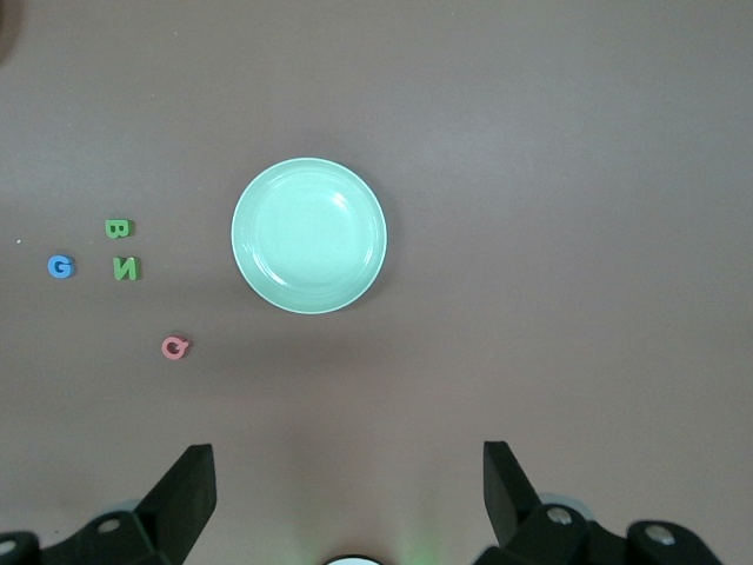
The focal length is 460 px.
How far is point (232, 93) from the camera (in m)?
0.58
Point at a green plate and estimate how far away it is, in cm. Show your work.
Pixel: (310, 228)
Edges: (253, 180), (364, 291)
Apparent span = √((364 − 253)² + (291 − 180)²) = 157 px
Physical span ≈ 19.7 cm
Distance = focal length × physical span ÷ apparent span = 460 × 19.7 ÷ 157 = 57.7 cm
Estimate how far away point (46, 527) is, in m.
0.70
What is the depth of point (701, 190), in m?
0.58
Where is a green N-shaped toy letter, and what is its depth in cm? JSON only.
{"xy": [130, 265], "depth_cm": 61.2}
